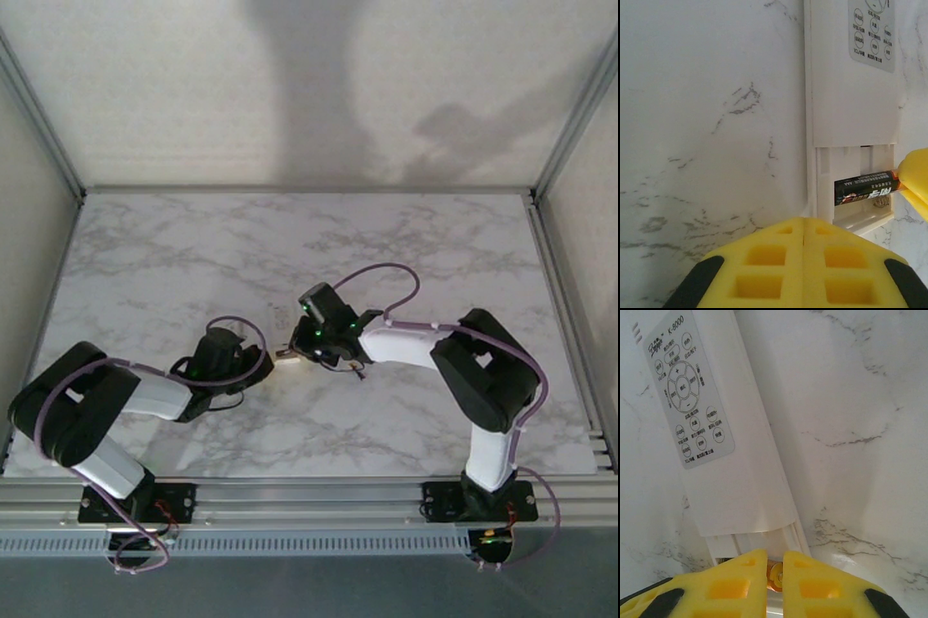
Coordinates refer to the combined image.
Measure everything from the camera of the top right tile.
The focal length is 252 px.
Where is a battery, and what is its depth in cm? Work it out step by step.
Pixel: (854, 186)
Opposite edges: (862, 174), (868, 197)
Size in the image = √((868 - 862)² + (197 - 174)²) = 24 px
Physical size ≈ 1.0 cm
Distance = focal length · physical size / size in the image = 252 · 1.0 / 24 = 10.5 cm
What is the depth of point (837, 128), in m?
0.10
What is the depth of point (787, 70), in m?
0.10
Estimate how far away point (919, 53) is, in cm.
17.7
